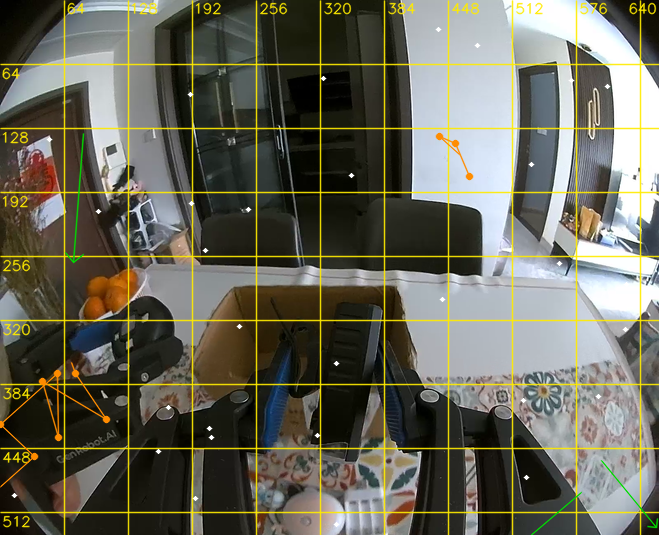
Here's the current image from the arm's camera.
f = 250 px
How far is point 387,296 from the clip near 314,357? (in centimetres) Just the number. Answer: 23.3
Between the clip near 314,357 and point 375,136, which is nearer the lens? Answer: clip near 314,357
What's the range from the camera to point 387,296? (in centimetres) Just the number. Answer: 32.4
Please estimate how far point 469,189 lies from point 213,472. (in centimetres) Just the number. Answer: 149.2
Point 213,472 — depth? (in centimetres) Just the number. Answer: 4.3
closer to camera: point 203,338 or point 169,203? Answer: point 203,338
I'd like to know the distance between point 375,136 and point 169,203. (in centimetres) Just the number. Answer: 152.4
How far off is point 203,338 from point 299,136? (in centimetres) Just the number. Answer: 330.4
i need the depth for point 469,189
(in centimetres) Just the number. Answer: 118.6
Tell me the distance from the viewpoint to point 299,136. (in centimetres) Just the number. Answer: 289.9
